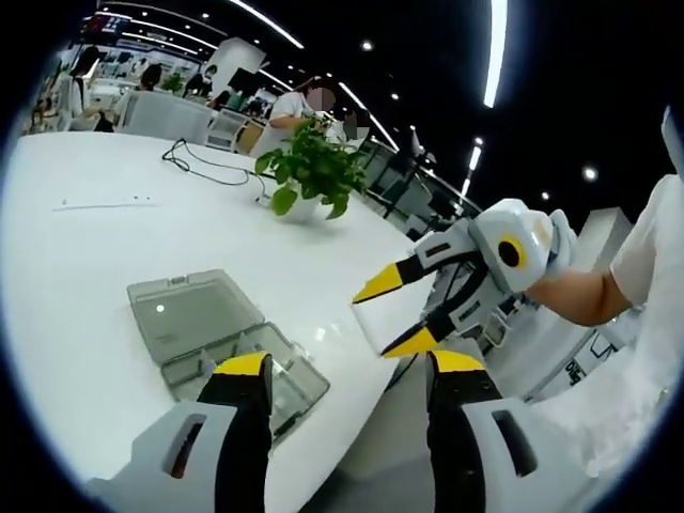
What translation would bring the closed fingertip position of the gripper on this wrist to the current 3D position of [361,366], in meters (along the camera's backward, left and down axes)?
(-0.241, -0.022, 0.133)

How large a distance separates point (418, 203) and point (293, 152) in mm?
4898

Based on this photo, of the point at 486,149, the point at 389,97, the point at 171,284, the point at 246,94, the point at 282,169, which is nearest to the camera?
the point at 171,284

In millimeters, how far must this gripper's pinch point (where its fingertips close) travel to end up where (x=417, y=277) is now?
101

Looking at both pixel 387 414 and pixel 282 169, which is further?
pixel 282 169

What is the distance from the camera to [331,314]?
0.434 m

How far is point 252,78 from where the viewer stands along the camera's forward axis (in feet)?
8.283

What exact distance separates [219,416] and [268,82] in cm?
605.4

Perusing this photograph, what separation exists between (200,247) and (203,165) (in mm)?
515

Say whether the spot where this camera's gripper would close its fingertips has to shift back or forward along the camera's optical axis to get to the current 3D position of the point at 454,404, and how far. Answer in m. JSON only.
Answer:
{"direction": "back", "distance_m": 0.053}

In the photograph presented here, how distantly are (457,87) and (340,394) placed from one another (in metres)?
3.989

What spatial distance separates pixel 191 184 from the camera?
0.509 m

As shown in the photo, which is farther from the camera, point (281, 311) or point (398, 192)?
point (398, 192)

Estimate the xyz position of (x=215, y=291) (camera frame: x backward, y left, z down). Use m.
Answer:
(-0.279, 0.187, 0.051)

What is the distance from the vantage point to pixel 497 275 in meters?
0.168

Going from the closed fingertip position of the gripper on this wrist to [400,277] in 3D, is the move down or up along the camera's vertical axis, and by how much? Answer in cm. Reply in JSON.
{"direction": "up", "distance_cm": 4.0}

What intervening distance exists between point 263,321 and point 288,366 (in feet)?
0.220

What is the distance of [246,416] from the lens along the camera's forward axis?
58 millimetres

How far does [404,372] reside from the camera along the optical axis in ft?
1.275

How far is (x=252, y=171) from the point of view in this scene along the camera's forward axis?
0.918m

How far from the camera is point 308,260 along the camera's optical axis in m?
0.563

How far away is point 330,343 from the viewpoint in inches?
14.32

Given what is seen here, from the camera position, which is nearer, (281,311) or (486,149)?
(281,311)

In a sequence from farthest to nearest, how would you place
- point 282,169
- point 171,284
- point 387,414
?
point 282,169 > point 387,414 > point 171,284

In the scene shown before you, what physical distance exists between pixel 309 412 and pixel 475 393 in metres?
0.241

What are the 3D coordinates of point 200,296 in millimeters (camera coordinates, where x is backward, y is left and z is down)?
(-255, 198, 56)

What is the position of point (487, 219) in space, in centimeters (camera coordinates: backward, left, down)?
(-15.2, -11.2, -2.8)
